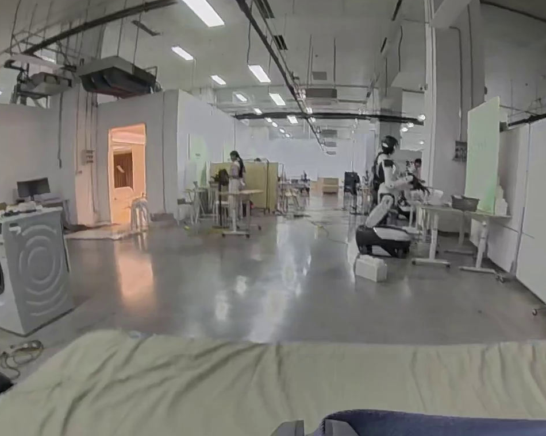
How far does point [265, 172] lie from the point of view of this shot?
7.21 metres
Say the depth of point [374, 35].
6.62 metres
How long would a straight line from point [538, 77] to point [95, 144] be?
10.48 metres
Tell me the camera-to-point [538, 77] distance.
5.68 metres
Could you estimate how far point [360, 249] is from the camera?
4.02 metres
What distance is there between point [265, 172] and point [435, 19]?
4.55 metres
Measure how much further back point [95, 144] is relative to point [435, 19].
3.22 metres
